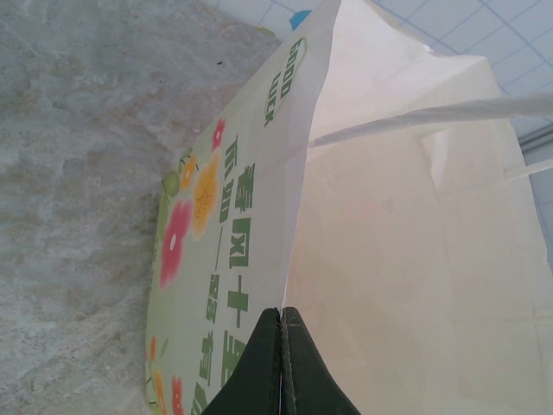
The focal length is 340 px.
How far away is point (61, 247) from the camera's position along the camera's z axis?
0.971ft

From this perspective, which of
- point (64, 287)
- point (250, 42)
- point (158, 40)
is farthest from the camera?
point (250, 42)

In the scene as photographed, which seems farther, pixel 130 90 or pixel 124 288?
pixel 130 90

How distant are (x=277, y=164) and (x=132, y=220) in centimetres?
29.0

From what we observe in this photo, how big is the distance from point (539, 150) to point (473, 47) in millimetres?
400

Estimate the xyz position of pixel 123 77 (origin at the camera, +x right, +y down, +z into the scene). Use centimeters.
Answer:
(-17.0, -14.8, 37.7)

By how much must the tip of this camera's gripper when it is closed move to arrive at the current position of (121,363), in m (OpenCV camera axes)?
(-0.135, 0.101, 0.196)

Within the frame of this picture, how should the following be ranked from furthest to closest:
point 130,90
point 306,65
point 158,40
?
point 158,40, point 130,90, point 306,65

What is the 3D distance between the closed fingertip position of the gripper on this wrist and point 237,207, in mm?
36

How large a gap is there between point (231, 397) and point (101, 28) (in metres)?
0.446

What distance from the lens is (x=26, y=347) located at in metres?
0.263

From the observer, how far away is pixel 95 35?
0.375 meters

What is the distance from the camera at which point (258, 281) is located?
0.078m

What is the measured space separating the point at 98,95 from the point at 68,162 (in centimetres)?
8.4

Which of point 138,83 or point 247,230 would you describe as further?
point 138,83

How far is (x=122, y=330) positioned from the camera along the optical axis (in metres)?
0.299

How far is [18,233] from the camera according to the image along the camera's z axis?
0.928 ft

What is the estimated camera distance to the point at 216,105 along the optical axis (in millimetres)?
429

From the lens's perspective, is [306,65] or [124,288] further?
[124,288]

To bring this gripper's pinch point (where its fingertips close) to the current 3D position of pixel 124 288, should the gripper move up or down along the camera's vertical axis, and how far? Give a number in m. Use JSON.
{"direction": "down", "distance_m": 0.040}

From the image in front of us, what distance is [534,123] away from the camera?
0.778 meters

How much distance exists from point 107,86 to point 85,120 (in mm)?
50

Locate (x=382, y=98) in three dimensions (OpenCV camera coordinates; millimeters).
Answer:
(49, -51, 156)

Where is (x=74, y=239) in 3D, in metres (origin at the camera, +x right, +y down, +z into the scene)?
(-0.181, 0.027, 0.303)

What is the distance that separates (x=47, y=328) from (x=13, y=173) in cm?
13.8

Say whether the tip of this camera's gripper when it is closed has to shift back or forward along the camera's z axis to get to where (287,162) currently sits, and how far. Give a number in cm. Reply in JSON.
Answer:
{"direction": "back", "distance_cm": 1.8}

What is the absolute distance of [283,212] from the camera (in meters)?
0.074
